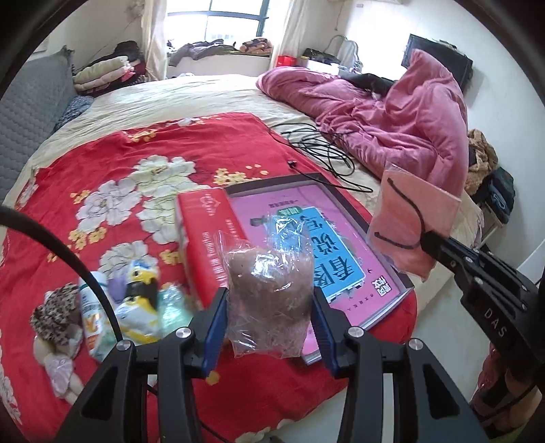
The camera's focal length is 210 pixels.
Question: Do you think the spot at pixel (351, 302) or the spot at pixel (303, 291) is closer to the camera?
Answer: the spot at pixel (303, 291)

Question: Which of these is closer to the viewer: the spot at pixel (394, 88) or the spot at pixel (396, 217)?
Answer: the spot at pixel (396, 217)

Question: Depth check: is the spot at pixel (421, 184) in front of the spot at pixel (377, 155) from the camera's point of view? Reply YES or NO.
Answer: YES

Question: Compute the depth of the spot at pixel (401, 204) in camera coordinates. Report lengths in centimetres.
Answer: 15.9 cm

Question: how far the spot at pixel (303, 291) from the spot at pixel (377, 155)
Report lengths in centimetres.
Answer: 54.7 cm

